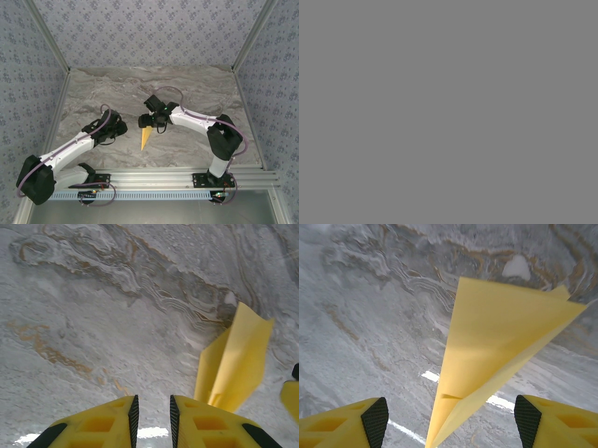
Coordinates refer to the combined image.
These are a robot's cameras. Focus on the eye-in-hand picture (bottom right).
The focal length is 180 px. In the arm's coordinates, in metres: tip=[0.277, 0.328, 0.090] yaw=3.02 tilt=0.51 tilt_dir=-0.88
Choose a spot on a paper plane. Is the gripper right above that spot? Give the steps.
Paper plane: pixel (495, 345)
Going straight down, the gripper lands at: (481, 369)
Error right in the picture ≈ 0.012 m
Error up in the picture ≈ 0.021 m
Picture right, in the arm's axes = (cos(yaw), sin(yaw)) = (cos(3.02), sin(3.02)) = (-0.993, 0.121)
Picture up, in the arm's axes = (-sin(yaw), cos(yaw)) = (-0.121, -0.993)
Move = error right × picture right + error up × picture up = 0.012 × (-0.993, 0.121) + 0.021 × (-0.121, -0.993) = (-0.014, -0.019) m
Target = tip + move = (0.277, 0.328) + (-0.014, -0.019) = (0.263, 0.309) m
Length of the move = √((-0.014)² + (-0.019)²) = 0.024 m
Lined up (within 0.02 m)? 0.024 ≥ 0.02, so no
